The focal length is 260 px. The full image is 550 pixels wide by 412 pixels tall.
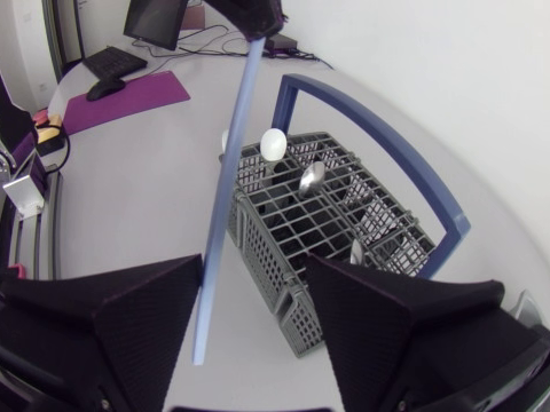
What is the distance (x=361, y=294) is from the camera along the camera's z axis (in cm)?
6.5

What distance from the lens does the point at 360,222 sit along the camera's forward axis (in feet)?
0.752

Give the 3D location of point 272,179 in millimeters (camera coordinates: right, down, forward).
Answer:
(-3, -27, 258)

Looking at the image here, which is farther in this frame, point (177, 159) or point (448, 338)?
point (177, 159)

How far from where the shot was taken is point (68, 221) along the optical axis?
0.314 meters

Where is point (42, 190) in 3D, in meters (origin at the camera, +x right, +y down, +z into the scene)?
(-0.357, -0.019, 0.284)

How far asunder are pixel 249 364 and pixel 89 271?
23.4cm

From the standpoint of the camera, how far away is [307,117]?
58.5 cm

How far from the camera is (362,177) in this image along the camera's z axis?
0.940 feet

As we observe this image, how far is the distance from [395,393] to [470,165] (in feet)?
2.438

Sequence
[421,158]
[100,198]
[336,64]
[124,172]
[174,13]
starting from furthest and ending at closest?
1. [336,64]
2. [174,13]
3. [124,172]
4. [100,198]
5. [421,158]

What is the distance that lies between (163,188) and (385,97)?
28.35 inches

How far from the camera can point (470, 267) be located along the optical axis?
354 millimetres

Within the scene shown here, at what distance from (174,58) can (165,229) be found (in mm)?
762

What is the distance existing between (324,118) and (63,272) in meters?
0.606

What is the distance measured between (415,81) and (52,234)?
90.5 centimetres

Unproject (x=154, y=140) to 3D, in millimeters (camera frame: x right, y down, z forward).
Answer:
(-238, -129, 465)

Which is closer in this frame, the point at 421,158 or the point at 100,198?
the point at 421,158

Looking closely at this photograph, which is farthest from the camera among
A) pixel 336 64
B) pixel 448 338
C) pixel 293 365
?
pixel 336 64

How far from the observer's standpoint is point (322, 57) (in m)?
0.896

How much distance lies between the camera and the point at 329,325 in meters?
0.085

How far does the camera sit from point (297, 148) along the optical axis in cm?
29.4

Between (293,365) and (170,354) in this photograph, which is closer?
(170,354)
